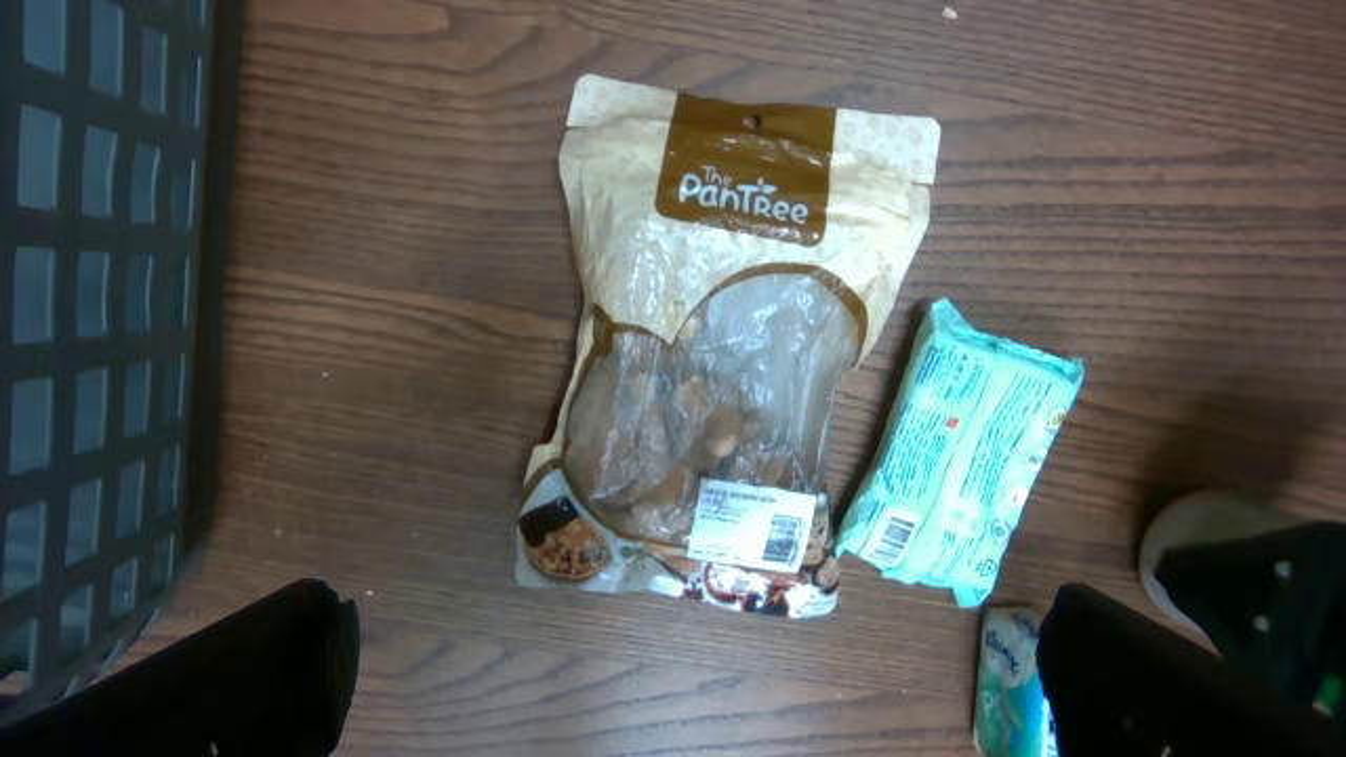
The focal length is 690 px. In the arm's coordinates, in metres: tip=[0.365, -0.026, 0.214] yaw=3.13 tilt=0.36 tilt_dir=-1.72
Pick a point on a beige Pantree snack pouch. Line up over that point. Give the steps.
Beige Pantree snack pouch: at (749, 207)
Spot straight below the gripper: (651, 412)
Offset right in the picture ≈ 0.039 m
Offset up in the picture ≈ 0.084 m
Picture right, in the arm's axes = (cos(yaw), sin(yaw)) = (cos(3.13), sin(3.13)) = (-1.000, 0.012)
Picture up, in the arm's axes = (-sin(yaw), cos(yaw)) = (-0.012, -1.000)
Move = offset right × picture right + offset up × picture up = 0.039 × (-1.000, 0.012) + 0.084 × (-0.012, -1.000) = (-0.040, -0.084) m
Target = tip + move = (0.365, -0.026) + (-0.040, -0.084) = (0.325, -0.110) m
Length of the move = √((-0.040)² + (-0.084)²) = 0.093 m
Lined up to begin with (within 0.02 m)? 0.093 ≥ 0.02, so no
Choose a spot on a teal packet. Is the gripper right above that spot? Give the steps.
Teal packet: at (989, 390)
Spot straight below the gripper: (651, 412)
Offset right in the picture ≈ 0.144 m
Offset up in the picture ≈ 0.010 m
Picture right, in the arm's axes = (cos(yaw), sin(yaw)) = (cos(3.13), sin(3.13)) = (-1.000, 0.012)
Picture up, in the arm's axes = (-sin(yaw), cos(yaw)) = (-0.012, -1.000)
Move = offset right × picture right + offset up × picture up = 0.144 × (-1.000, 0.012) + 0.010 × (-0.012, -1.000) = (-0.144, -0.008) m
Target = tip + move = (0.365, -0.026) + (-0.144, -0.008) = (0.221, -0.034) m
Length of the move = √((-0.144)² + (-0.008)²) = 0.144 m
Lined up (within 0.02 m)? 0.144 ≥ 0.02, so no
